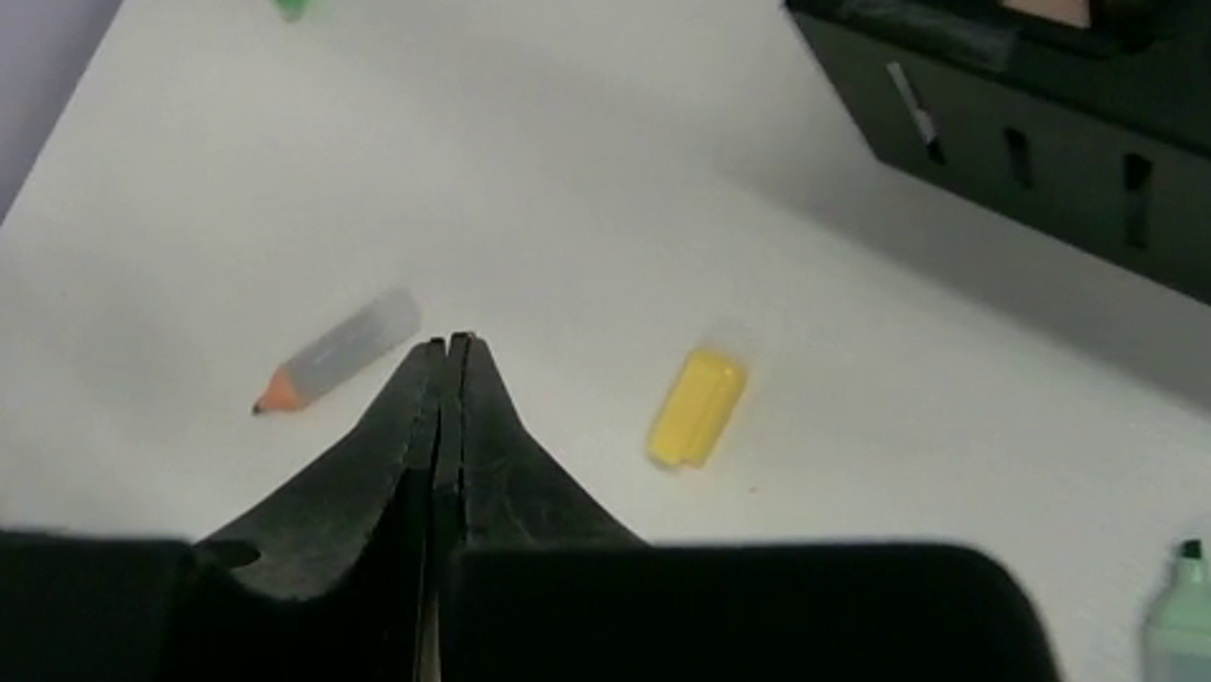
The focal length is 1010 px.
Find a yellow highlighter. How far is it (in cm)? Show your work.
Location: (710, 384)
Endpoints: (669, 464), (728, 346)
Span in the image = √((728 − 669)² + (464 − 346)²) = 132 px
True span ≈ 5.1 cm
Depth = focal length × true span / span in the image = 1010 × 5.1 / 132 = 39.0 cm
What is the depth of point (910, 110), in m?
0.298
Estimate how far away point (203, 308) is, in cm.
54.5
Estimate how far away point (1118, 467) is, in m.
0.308
